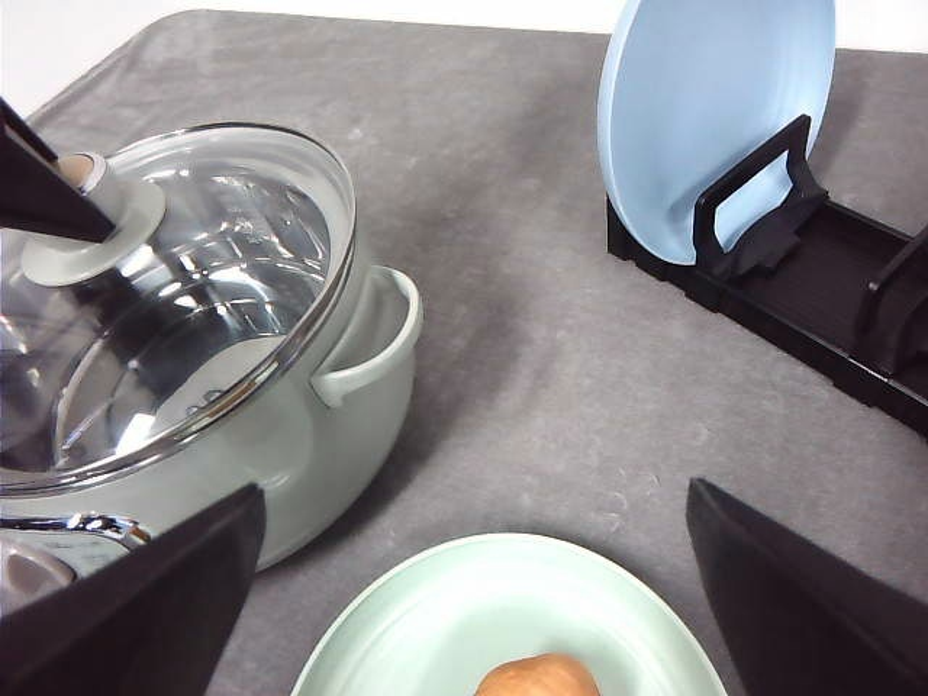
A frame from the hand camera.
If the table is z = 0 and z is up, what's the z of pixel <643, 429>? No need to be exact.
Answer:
Approx. 0 in.
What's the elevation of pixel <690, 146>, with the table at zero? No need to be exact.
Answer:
Approx. 3 in.
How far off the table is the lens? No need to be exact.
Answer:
Approx. 14 in.
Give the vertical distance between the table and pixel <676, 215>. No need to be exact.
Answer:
Approx. 2 in.
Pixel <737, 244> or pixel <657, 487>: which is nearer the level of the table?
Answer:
Pixel <657, 487>.
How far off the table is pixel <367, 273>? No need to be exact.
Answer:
Approx. 5 in.
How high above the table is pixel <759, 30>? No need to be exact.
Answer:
Approx. 5 in.
